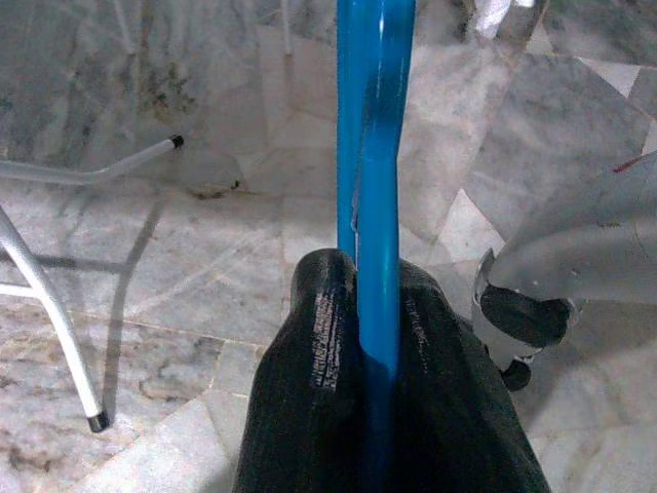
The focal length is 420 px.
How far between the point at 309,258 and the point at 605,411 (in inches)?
32.59

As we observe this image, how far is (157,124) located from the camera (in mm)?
970

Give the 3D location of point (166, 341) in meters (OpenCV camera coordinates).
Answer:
(-0.309, 0.180, 0.777)

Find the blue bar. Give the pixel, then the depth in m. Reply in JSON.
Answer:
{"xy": [375, 185], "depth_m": 0.065}

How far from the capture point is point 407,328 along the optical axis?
65 millimetres

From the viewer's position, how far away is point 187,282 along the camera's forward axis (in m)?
0.819

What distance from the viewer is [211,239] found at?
85.2 centimetres

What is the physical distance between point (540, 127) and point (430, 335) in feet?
3.286

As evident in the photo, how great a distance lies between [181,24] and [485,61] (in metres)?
0.794

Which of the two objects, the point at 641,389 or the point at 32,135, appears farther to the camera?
the point at 32,135

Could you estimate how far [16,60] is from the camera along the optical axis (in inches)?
42.17

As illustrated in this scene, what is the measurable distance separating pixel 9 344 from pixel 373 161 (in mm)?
979

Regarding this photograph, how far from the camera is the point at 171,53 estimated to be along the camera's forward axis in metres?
1.059

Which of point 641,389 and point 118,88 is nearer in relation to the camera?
point 641,389

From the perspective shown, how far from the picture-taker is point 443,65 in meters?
1.012

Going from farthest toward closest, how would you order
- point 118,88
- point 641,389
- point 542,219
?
point 118,88
point 641,389
point 542,219

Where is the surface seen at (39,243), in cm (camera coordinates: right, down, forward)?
(-61.4, -0.4, 86.9)

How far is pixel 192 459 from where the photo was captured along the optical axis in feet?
2.298
